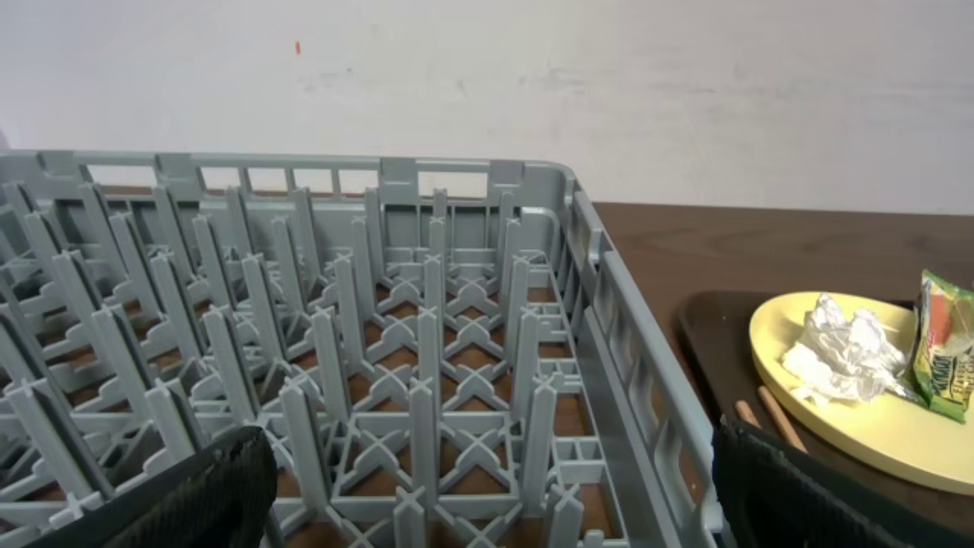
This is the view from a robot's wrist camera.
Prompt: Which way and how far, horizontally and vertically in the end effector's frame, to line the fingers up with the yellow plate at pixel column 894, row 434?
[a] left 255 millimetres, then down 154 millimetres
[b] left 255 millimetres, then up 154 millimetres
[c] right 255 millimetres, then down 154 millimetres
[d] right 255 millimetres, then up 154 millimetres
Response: [c] right 255 millimetres, then down 154 millimetres

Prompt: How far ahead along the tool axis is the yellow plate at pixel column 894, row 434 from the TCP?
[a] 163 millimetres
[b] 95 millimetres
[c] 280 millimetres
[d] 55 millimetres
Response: [a] 163 millimetres

